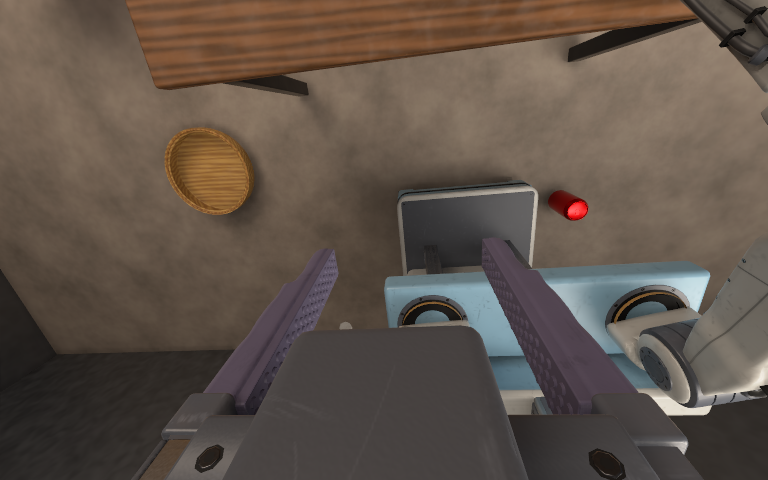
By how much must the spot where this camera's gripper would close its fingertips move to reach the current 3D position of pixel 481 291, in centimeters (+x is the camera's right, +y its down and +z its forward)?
(15.9, 8.1, 36.0)

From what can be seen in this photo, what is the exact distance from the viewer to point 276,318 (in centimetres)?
11.0

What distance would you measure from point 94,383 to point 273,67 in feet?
7.309

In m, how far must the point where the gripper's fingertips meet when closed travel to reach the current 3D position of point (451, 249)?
1.144

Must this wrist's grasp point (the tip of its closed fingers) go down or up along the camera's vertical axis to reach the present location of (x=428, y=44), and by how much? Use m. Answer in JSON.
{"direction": "up", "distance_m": 0.355}

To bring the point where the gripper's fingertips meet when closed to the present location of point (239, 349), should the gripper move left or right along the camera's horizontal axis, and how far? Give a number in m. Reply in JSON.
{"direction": "left", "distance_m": 0.060}

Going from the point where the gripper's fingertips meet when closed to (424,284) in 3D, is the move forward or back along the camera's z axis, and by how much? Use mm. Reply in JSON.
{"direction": "forward", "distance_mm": 373}

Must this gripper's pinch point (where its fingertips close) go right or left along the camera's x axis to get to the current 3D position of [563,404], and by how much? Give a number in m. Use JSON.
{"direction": "right", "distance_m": 0.033}

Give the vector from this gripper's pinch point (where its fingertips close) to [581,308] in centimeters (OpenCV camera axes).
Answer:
(33.4, 11.1, 35.7)

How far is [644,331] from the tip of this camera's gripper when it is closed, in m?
0.506

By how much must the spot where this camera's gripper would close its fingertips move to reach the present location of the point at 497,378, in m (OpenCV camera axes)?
(0.196, 0.245, 0.382)

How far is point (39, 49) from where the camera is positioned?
130.8cm

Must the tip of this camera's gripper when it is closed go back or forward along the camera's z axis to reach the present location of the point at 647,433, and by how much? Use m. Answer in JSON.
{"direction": "back", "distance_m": 0.109}

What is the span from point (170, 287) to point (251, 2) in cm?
173.5

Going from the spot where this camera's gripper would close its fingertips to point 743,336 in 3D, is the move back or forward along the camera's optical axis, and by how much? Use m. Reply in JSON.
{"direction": "forward", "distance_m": 0.139}

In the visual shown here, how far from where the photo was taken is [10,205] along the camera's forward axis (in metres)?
1.622

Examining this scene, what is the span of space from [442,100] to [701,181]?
118.4 cm

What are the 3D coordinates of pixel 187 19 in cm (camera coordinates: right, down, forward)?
(-35.6, -40.0, 54.2)

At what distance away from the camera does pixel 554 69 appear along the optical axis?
1.186 metres

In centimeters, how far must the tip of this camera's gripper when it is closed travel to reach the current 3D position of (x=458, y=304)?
40.6
